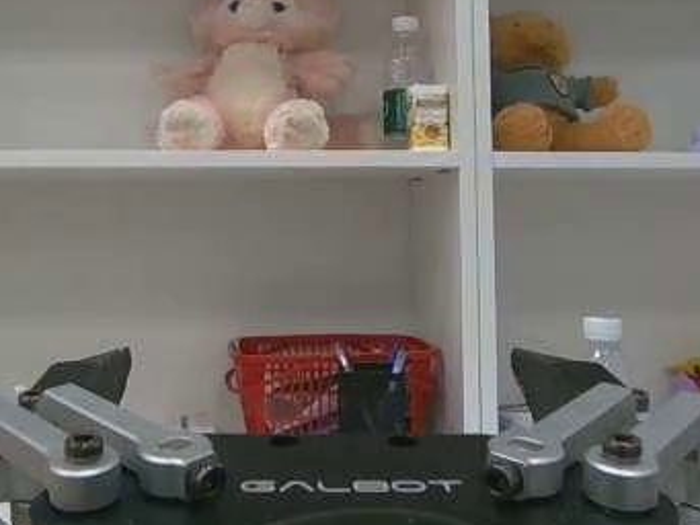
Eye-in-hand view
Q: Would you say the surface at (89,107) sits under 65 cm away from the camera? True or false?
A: False
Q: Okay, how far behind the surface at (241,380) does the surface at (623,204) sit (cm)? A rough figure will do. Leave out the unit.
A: 24
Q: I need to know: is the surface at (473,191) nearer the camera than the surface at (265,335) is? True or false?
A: True
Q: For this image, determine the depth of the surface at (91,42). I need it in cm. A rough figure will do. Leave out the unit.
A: 106
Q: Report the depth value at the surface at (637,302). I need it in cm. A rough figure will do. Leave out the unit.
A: 120
